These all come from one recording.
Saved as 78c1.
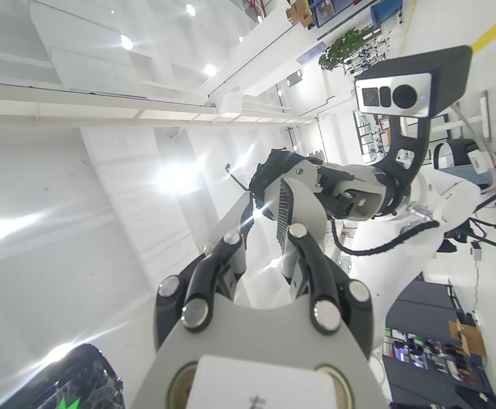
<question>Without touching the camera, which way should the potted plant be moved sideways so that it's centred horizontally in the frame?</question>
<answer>Left</answer>
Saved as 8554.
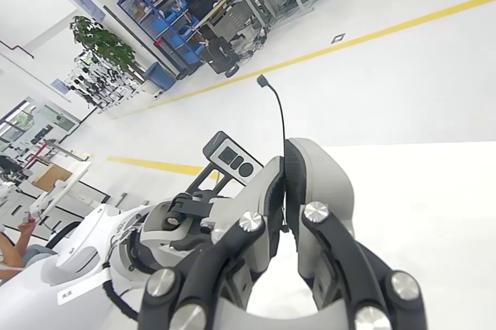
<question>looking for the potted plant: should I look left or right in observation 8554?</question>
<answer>Left</answer>
